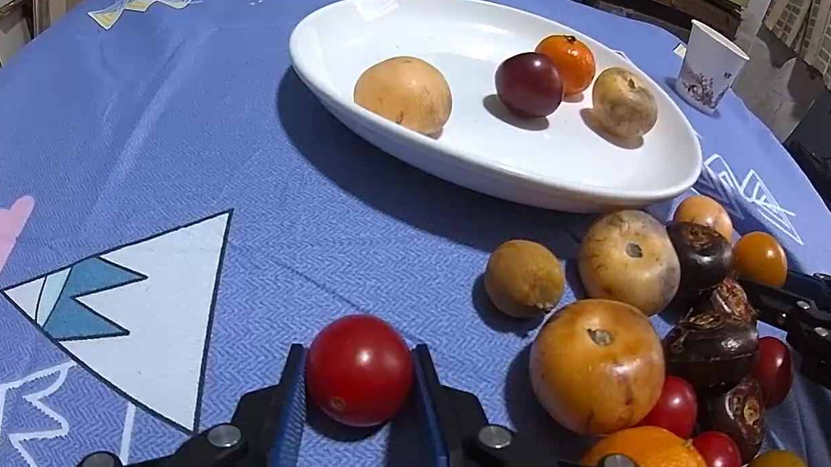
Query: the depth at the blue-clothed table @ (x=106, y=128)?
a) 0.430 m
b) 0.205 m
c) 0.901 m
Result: b) 0.205 m
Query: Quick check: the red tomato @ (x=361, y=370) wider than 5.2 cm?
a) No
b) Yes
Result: a) No
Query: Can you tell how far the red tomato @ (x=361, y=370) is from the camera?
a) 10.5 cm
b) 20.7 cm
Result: a) 10.5 cm
